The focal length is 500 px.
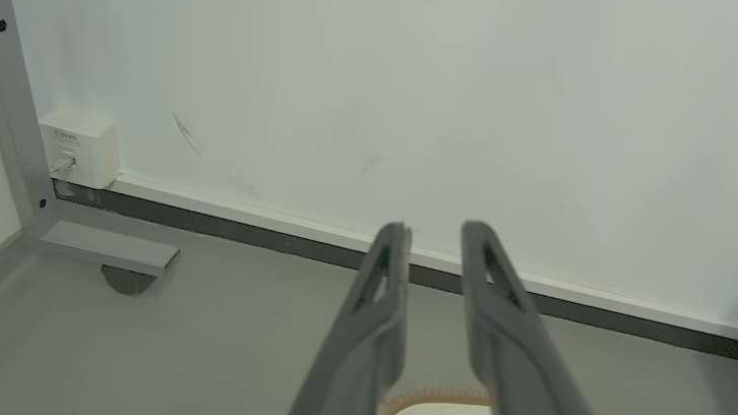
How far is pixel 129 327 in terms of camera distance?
0.666 metres

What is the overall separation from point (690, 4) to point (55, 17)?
0.777 meters

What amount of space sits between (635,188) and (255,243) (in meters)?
0.571

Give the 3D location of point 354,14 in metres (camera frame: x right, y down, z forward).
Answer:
(-0.017, -0.229, 0.586)

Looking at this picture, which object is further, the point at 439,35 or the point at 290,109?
the point at 290,109

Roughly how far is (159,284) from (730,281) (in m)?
0.834

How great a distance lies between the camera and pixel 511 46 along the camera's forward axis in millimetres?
567

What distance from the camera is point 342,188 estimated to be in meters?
0.728

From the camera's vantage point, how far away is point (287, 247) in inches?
31.57

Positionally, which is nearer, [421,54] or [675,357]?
[421,54]

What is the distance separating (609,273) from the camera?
0.719 metres

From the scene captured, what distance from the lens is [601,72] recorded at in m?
0.561

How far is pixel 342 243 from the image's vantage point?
2.531 feet

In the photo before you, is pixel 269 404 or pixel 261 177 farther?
pixel 261 177

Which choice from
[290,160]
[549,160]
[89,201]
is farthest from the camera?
[89,201]

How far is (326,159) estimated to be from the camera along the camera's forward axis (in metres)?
0.705

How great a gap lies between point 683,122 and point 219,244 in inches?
26.94

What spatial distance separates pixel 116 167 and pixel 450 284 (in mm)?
536

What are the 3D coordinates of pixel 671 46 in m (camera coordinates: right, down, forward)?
(0.346, -0.186, 0.527)

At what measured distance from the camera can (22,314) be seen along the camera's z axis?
25.94 inches

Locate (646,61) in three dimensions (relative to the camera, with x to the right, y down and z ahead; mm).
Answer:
(324, -171, 543)

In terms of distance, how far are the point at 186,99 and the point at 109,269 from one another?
0.247 metres

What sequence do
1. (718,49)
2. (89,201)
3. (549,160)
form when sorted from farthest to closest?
(89,201) → (549,160) → (718,49)
